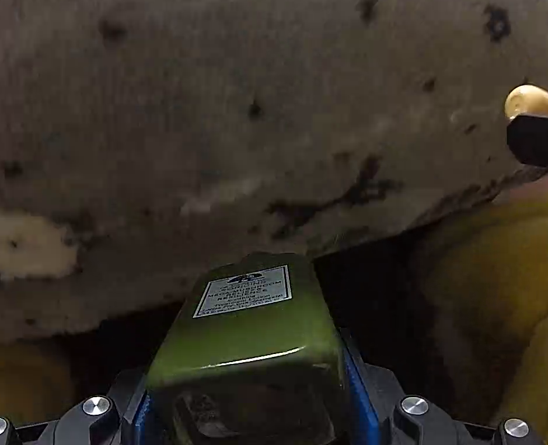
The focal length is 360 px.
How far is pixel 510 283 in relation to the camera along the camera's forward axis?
1.088ft

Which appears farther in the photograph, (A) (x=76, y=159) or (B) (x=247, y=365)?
(A) (x=76, y=159)

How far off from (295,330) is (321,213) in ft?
0.496

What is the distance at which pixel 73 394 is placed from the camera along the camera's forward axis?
0.334 meters

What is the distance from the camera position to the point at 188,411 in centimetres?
7.5

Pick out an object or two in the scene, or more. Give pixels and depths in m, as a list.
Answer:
- green bottle [250, 338]: 0.081 m

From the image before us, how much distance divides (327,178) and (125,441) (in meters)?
0.164

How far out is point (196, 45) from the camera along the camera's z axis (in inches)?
4.52

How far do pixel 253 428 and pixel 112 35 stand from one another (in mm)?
126

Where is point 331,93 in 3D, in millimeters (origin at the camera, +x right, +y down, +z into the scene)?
(25, -57, 150)

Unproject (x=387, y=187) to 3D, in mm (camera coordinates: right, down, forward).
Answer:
(74, -23, 226)

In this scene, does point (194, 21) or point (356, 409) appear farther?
point (194, 21)

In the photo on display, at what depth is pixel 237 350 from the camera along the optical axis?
7.7 centimetres

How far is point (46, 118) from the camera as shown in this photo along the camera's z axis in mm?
104

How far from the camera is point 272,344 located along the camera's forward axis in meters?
0.076

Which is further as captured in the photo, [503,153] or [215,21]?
[503,153]

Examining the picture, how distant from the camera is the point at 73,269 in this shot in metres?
0.163

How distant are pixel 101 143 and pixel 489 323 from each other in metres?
0.407
